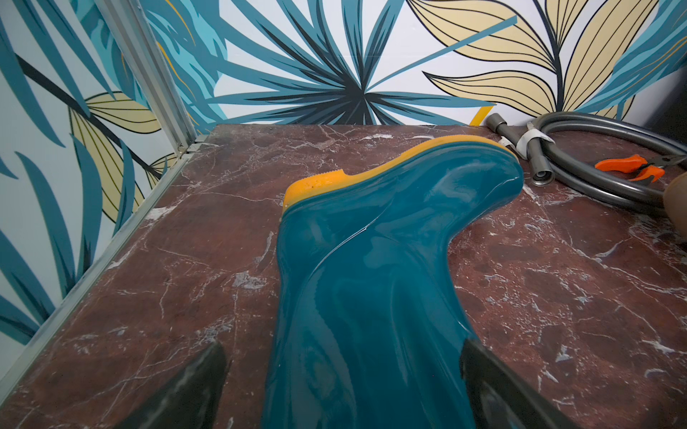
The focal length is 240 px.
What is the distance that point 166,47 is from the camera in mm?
352

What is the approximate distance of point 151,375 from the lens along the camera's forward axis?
174 millimetres

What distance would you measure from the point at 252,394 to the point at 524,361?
20.1 cm

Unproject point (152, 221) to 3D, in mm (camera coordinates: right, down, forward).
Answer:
(-218, 8, 276)

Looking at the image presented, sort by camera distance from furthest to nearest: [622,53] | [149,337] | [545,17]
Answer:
[622,53], [545,17], [149,337]

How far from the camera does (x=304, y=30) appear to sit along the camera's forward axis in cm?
33.8

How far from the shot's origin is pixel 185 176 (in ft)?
1.082

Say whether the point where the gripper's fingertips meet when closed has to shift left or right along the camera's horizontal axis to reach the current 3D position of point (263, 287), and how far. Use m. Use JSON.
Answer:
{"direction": "left", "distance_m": 0.072}

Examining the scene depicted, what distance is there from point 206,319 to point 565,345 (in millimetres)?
289

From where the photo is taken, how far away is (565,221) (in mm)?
273

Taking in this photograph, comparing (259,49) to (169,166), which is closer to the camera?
(259,49)

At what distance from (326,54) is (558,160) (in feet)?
1.140

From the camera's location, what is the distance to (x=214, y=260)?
239mm

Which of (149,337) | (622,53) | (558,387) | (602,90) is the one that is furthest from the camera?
(602,90)

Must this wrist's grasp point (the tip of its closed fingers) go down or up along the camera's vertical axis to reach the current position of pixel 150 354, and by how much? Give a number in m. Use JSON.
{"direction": "down", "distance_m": 0.051}

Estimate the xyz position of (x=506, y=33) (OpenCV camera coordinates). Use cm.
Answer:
(23.3, -23.9, 33.8)

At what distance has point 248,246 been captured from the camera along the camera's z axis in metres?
0.251

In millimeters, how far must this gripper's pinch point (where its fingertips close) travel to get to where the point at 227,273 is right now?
173

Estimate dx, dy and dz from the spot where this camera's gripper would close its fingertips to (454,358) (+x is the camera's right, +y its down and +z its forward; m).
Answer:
(0.076, 0.041, 0.067)

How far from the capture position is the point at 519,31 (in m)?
0.337

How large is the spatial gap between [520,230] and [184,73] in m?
0.509

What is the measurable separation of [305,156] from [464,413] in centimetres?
31.8

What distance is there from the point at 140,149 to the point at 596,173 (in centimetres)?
61.1

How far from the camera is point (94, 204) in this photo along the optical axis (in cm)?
29.4

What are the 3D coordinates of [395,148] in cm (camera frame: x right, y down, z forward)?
(8.4, -9.5, 37.6)

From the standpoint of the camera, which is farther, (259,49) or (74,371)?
(259,49)

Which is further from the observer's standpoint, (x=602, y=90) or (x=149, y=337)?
(x=602, y=90)
